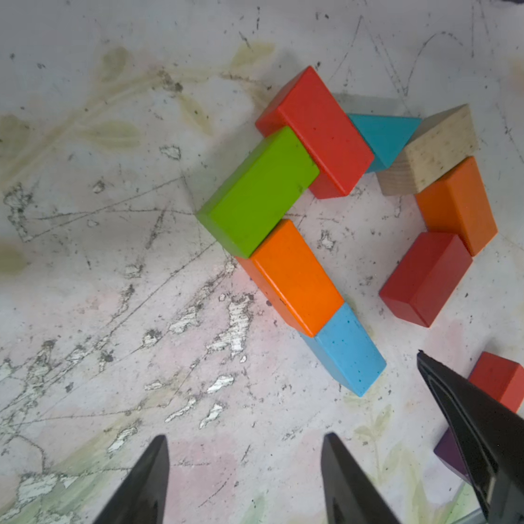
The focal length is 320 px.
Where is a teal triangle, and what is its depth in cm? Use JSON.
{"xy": [385, 137], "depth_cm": 18.1}
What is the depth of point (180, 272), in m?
0.178
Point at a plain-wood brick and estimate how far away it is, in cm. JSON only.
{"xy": [430, 148], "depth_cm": 19.5}
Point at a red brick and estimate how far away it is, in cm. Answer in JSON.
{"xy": [319, 128], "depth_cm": 16.5}
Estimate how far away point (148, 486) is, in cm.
7.6
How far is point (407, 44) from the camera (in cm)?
21.5
